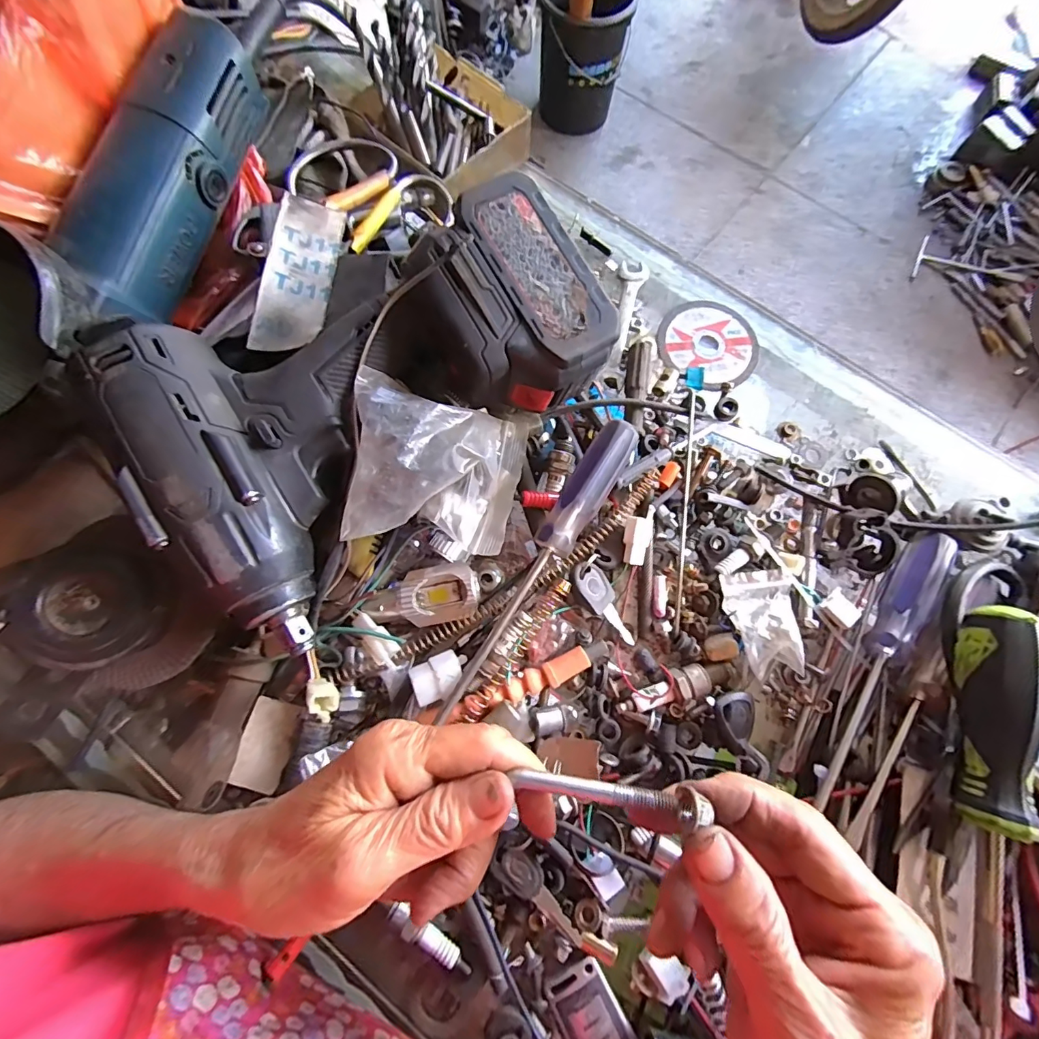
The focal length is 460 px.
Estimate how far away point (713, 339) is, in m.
0.35
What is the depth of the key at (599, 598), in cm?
29.1
